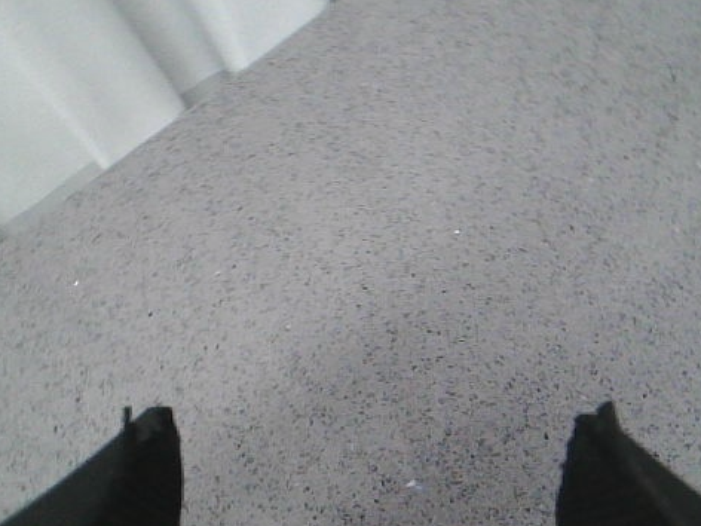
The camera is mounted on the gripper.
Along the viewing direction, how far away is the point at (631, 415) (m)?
It's roughly 0.376m from the lens.
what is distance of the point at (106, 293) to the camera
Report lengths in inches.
Somewhere near 17.8in.
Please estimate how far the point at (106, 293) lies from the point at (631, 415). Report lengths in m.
About 0.309m.
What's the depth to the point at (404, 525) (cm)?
Approximately 36.9cm.
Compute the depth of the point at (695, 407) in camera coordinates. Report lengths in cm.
Depth: 37.3cm.
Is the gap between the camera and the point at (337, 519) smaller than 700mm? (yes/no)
yes
